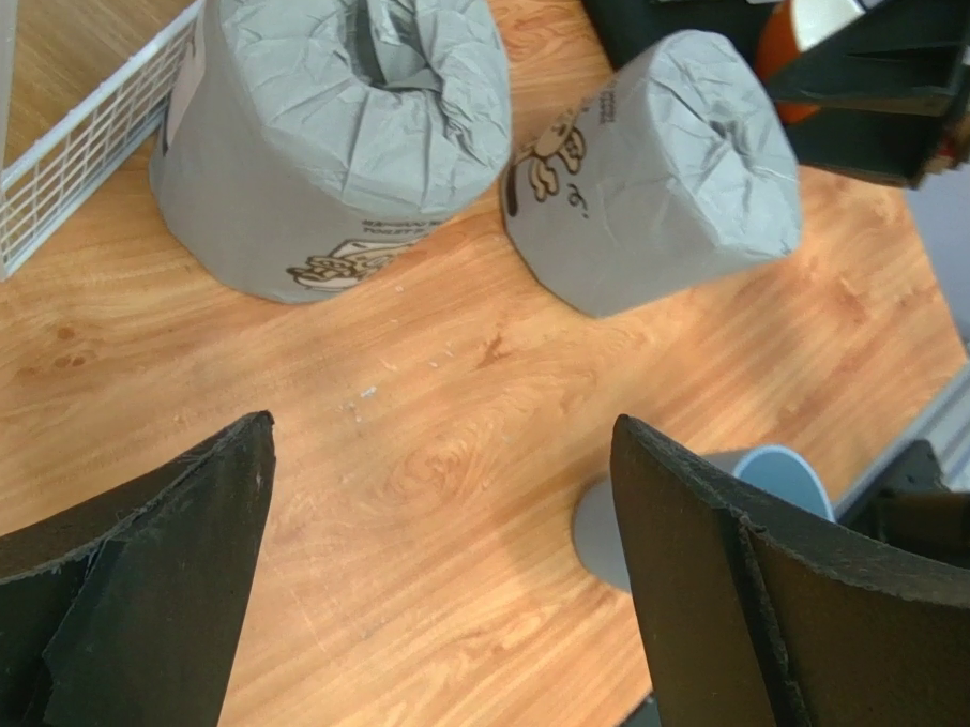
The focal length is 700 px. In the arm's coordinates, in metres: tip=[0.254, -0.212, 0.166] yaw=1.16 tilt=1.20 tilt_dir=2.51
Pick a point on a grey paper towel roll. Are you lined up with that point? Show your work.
Grey paper towel roll: at (652, 203)
Spot straight below the gripper: (247, 481)
Error right in the picture: about 0.138 m
Error up in the picture: about 0.118 m
Picture right, in the arm's axes = (cos(yaw), sin(yaw)) = (cos(1.16), sin(1.16)) = (0.399, 0.917)
Picture up, in the arm's axes = (-sin(yaw), cos(yaw)) = (-0.917, 0.399)
Move = error right * picture right + error up * picture up = 0.138 * (0.399, 0.917) + 0.118 * (-0.917, 0.399) = (-0.053, 0.174) m
Target = tip + move = (0.254, -0.212) + (-0.053, 0.174) = (0.201, -0.038) m
Distance to move = sqrt((-0.053)^2 + 0.174^2) = 0.182 m
Lined up (within 0.02 m)? 0.182 >= 0.02, so no
